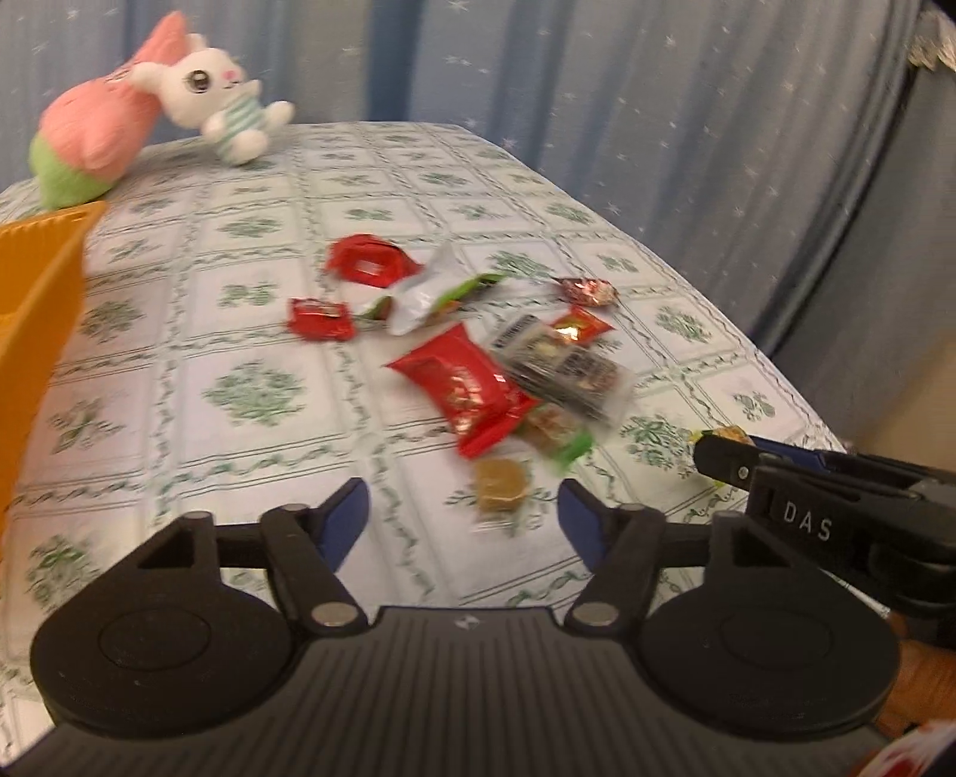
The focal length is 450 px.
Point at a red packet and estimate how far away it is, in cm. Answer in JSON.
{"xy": [370, 260], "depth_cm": 27.8}
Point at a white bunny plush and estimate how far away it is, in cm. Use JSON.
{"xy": [204, 92], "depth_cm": 32.4}
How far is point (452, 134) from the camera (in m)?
0.593
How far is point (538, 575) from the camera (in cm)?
16.4
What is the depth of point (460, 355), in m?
0.205
